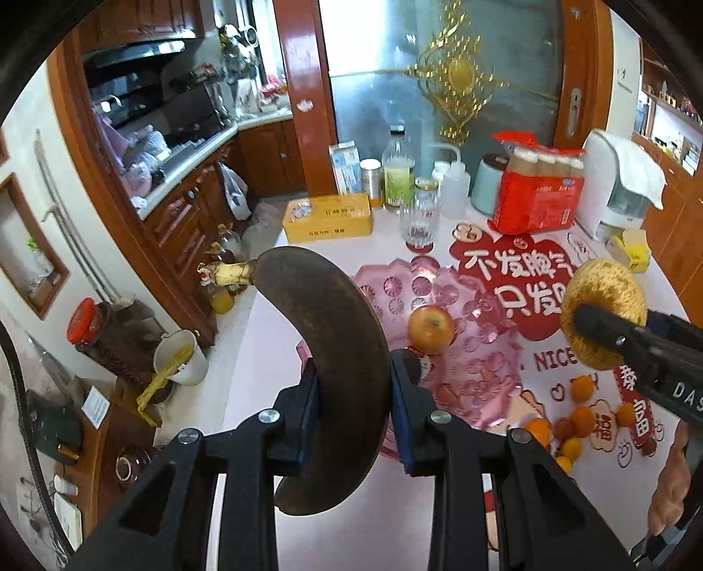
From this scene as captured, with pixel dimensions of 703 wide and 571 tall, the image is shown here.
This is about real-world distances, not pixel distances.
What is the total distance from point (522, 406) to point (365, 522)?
9.98 inches

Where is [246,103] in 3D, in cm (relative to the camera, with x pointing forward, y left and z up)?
(168.7, 85.2, 160.7)

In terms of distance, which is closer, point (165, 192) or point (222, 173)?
point (165, 192)

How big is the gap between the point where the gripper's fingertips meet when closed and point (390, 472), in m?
0.23

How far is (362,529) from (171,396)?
1291 millimetres

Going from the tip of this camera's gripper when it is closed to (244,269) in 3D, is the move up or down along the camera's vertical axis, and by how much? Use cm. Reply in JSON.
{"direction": "up", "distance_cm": 5.0}

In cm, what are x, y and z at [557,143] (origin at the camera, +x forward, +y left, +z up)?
(48.5, -57.2, 42.6)

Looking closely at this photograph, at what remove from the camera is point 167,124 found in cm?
138.6

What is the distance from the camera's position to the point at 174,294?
3.288 feet

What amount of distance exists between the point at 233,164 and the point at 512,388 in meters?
2.01

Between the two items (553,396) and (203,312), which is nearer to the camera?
(553,396)

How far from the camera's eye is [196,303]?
1230 millimetres

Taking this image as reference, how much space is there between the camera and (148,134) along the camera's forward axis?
94.0cm

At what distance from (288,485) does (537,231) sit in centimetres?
67.2

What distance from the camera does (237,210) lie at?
1564mm

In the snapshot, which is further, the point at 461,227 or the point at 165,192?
the point at 165,192

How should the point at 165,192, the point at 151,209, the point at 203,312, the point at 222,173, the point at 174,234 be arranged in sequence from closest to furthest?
the point at 151,209, the point at 165,192, the point at 174,234, the point at 203,312, the point at 222,173

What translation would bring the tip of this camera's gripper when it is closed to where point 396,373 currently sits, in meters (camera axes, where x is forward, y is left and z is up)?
(-0.025, -0.019, 0.004)

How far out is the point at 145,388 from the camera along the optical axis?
3.126 ft

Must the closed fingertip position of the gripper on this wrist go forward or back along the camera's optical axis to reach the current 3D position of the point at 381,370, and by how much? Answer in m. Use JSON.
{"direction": "back", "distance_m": 0.026}

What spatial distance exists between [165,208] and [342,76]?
1.01 meters

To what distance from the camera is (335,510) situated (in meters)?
0.24

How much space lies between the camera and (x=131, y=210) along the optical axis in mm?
717

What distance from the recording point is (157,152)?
0.98 m

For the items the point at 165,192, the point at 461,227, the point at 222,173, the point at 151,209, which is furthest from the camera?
the point at 222,173

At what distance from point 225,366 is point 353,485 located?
1.29m

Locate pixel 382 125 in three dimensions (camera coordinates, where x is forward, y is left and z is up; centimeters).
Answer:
(54.9, -7.7, 41.1)
